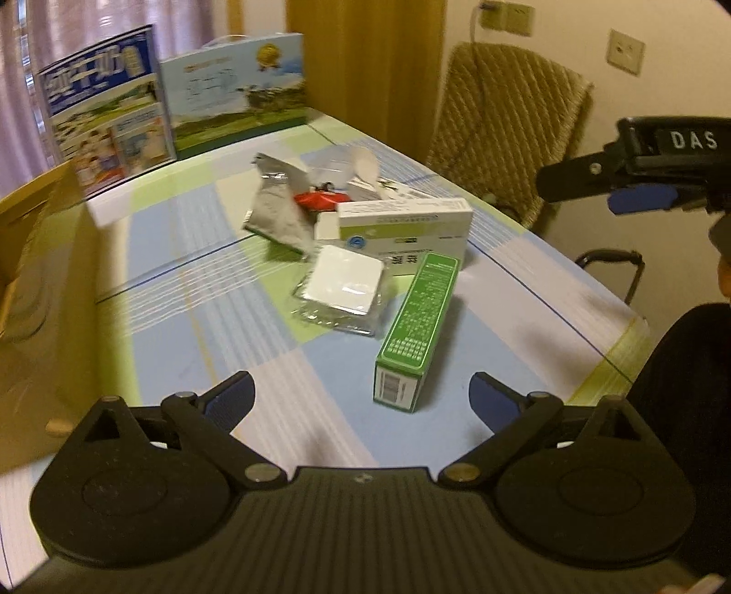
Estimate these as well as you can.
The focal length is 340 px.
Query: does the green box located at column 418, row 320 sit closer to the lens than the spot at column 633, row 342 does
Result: Yes
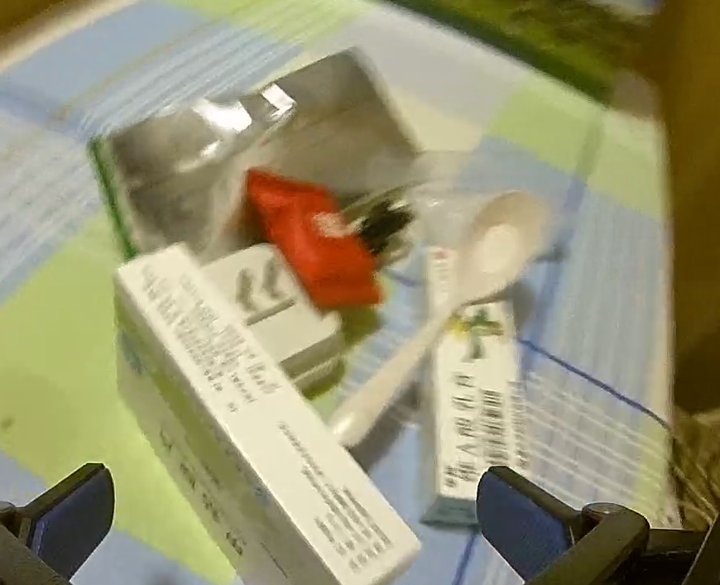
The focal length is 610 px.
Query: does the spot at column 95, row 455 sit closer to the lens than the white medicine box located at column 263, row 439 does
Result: No
